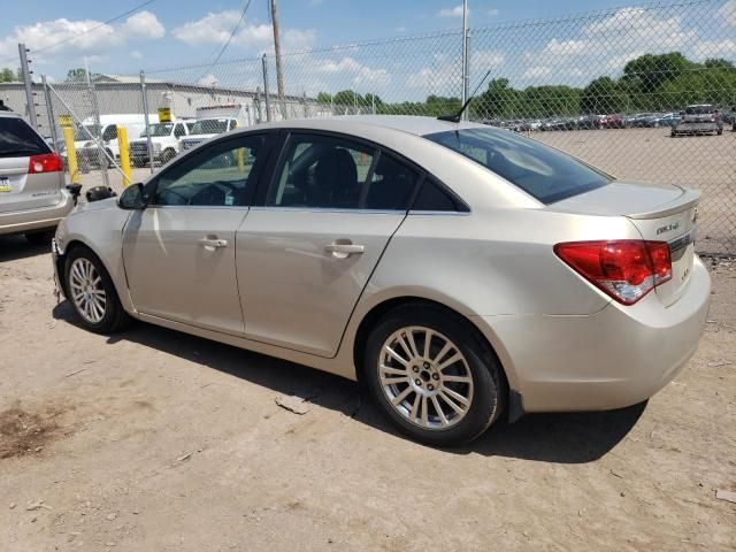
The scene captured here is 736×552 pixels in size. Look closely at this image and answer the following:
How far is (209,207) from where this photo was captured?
151 inches

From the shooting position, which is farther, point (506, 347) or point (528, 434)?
point (528, 434)

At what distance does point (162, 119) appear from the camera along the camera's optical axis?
42.9ft

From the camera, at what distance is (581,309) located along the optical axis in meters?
2.54

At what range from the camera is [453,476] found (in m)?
2.85

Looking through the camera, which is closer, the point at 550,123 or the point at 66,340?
the point at 66,340

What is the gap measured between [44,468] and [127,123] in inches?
980

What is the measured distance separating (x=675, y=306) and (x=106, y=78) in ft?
148

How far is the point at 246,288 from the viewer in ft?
11.8

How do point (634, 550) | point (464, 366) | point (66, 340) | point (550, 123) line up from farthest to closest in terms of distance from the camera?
point (550, 123), point (66, 340), point (464, 366), point (634, 550)

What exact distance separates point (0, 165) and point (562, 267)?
22.6ft

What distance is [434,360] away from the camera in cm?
297

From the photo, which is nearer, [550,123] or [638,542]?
[638,542]

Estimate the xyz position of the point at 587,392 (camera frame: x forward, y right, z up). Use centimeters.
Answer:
(267, 95, -51)

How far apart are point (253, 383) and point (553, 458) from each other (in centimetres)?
189

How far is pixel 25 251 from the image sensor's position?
8289 mm

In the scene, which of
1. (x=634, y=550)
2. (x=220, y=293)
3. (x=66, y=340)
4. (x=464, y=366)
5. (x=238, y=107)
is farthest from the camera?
(x=238, y=107)

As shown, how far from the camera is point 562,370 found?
266 centimetres

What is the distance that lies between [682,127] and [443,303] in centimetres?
793

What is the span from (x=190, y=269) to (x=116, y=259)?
0.83 m

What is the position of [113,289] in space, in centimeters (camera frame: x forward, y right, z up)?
(458, -190, -10)

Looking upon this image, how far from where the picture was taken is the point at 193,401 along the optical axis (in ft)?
12.1

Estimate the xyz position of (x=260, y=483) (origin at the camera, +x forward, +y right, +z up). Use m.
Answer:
(2.84, -0.50, -0.96)
